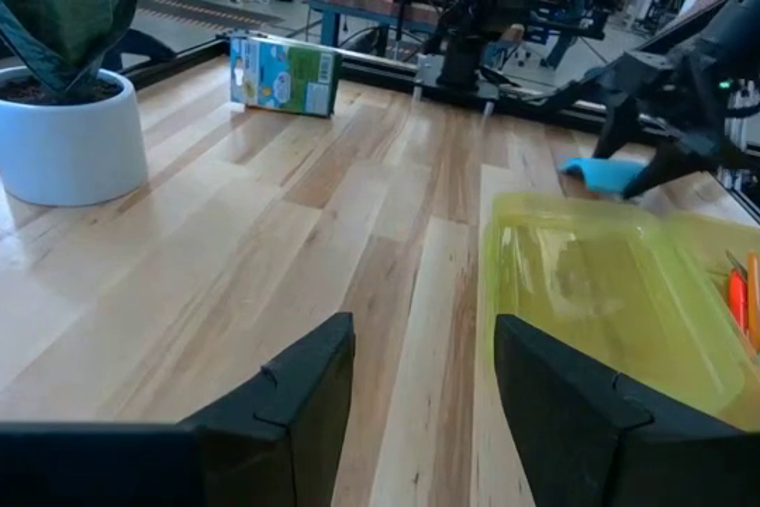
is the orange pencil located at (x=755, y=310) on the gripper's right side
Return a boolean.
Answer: true
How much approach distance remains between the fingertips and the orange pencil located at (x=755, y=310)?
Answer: It's 20.4 centimeters.
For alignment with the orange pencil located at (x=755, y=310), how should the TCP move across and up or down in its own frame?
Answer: Go 25.9 centimeters to the right and 9.5 centimeters down.
